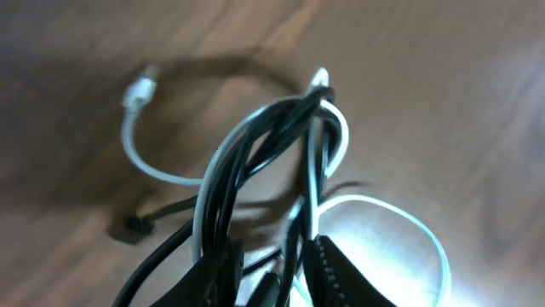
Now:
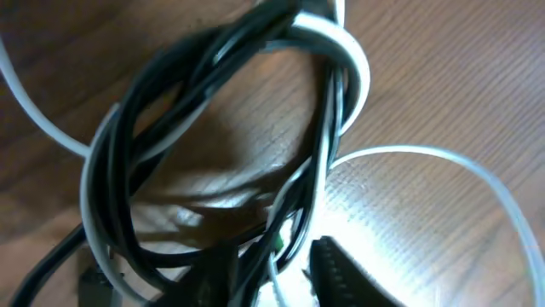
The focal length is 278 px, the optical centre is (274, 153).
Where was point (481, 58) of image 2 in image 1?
[355, 144]
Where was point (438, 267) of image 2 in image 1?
out of view
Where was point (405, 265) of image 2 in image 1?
out of view
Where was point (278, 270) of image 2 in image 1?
out of view
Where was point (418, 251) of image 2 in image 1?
out of view
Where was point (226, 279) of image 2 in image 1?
on the gripper
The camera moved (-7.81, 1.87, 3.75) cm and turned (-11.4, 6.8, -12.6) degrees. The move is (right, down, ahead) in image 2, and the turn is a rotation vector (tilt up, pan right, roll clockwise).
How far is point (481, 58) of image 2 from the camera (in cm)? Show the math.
Same point in image 1: (355, 144)
Lens distortion: small
With the camera's turn undone = (355, 144) rotated by (11.4, -6.8, 12.6) degrees = (328, 103)
Shift in x = 328 - 481 = -153 px
Pixels from centre = 328 - 274 = 54 px
Depth = (focal length * move right - pixels from centre * move ahead) / shift = (278 * (-7.81) - 54 * 3.75) / (-153) = (-2171.18 - 202.5) / (-153) = -2373.68 / (-153) = 15.5 cm
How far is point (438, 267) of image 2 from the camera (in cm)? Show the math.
Same point in image 1: out of view, so can't triangulate
Depth by eye ≈ 18.1 cm
